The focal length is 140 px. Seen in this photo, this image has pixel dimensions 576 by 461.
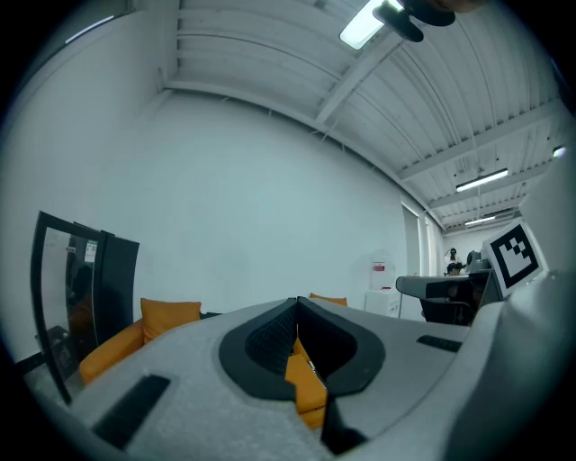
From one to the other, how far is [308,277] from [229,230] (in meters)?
0.748

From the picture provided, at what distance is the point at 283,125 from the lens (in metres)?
1.294

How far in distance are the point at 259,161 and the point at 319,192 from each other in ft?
2.137

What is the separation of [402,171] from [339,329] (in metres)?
2.966

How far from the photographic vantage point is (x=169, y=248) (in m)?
0.759

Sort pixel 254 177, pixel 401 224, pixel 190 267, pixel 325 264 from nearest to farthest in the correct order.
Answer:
1. pixel 190 267
2. pixel 254 177
3. pixel 325 264
4. pixel 401 224

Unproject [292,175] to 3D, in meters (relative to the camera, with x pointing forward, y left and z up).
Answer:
(1.233, -0.026, 0.538)

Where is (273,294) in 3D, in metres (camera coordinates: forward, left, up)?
(1.001, 0.133, -0.493)

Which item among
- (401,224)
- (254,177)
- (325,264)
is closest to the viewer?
(254,177)

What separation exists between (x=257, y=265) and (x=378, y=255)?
126.0 centimetres

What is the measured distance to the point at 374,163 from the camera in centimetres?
173.0

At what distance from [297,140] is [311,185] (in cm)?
56.2

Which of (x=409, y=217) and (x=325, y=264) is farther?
(x=409, y=217)

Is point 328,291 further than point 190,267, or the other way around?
point 328,291

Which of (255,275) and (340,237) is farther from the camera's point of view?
(340,237)

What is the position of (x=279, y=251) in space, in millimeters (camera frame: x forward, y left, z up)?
(1076, 86, -160)

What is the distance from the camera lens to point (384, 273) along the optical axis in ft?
4.042

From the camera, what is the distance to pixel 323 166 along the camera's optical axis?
4.643 ft

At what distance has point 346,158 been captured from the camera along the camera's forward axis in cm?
162.4

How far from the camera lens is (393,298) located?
1.124m

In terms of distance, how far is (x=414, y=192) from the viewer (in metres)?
2.149

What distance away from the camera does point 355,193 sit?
1.557 meters

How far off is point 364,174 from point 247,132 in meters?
1.588
